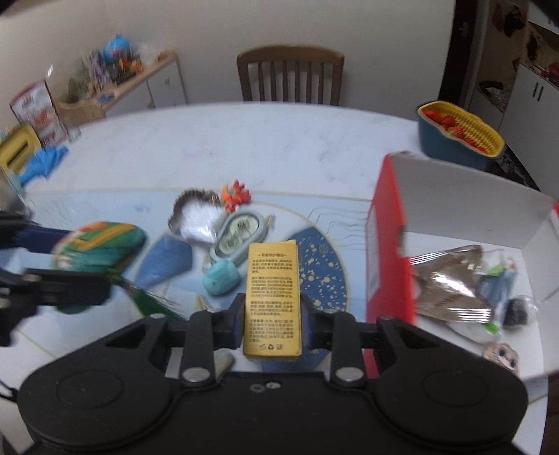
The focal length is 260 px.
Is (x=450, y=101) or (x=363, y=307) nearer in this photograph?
(x=363, y=307)

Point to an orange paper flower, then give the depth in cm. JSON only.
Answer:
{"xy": [235, 196], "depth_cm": 34.6}

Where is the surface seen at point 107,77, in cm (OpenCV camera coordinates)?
(-75.9, -73.5, 83.6)

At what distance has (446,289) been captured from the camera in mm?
207

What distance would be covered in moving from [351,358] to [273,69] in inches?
47.80

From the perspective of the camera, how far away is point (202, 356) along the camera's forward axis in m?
0.066

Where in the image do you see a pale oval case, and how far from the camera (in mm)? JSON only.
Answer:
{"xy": [240, 235], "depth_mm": 303}

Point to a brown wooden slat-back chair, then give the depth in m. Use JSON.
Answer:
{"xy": [290, 54], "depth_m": 0.909}

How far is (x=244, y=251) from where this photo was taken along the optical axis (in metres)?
0.292

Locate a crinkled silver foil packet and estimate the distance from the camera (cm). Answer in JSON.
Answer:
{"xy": [451, 284], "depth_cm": 20.6}

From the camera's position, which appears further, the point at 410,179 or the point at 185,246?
the point at 185,246

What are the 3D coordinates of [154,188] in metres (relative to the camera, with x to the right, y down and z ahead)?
(-0.195, -0.083, 0.389)

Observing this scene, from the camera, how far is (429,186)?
246 mm

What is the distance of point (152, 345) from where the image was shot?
6.6 cm

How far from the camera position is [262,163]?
1.332 feet

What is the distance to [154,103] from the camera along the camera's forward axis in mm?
913

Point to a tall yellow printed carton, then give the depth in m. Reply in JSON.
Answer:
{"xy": [272, 298], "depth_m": 0.135}

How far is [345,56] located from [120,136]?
995 millimetres

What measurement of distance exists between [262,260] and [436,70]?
53.24 inches

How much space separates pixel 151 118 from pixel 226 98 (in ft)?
2.453

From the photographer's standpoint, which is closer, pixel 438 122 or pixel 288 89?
pixel 438 122

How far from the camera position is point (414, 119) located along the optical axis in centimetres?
112.1

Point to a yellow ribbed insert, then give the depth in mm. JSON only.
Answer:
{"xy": [461, 133], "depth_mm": 375}
